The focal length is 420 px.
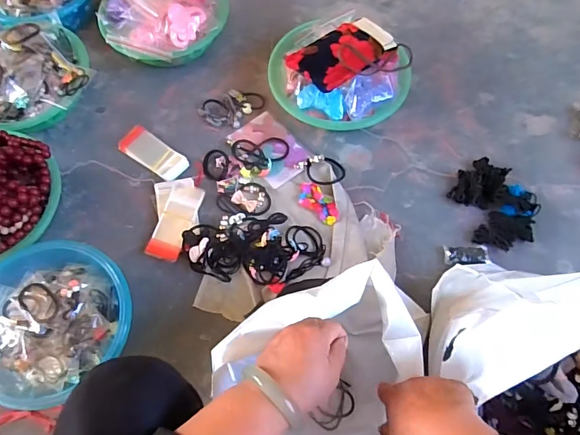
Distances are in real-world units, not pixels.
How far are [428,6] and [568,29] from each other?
282 mm

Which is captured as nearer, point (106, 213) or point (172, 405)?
point (172, 405)

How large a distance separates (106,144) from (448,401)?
2.218ft

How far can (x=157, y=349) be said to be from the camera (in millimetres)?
606

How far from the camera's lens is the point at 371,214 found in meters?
0.71

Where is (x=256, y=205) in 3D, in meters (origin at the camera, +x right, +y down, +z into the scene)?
(-0.056, -0.020, 0.701)

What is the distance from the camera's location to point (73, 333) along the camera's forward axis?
543mm

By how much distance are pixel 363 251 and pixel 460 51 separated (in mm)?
487

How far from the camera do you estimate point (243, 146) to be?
749mm

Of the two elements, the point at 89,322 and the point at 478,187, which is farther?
the point at 478,187

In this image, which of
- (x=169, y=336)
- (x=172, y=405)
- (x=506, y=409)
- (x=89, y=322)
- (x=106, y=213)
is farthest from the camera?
(x=106, y=213)

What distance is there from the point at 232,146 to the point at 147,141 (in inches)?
6.14

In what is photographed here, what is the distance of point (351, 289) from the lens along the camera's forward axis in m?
0.50

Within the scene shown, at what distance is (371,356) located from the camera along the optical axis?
586 mm

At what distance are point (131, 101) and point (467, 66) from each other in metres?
0.65

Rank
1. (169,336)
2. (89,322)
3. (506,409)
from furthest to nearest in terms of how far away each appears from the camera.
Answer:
(169,336), (89,322), (506,409)

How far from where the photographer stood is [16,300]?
56.0cm

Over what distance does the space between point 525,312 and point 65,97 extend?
0.75m

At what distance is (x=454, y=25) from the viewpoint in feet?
2.98

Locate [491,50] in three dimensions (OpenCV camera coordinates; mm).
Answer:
(398, -329, 876)

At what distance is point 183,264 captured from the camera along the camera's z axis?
66.2 cm

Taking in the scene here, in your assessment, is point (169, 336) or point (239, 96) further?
point (239, 96)

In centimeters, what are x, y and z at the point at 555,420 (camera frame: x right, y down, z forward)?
(30.7, 23.6, 49.1)
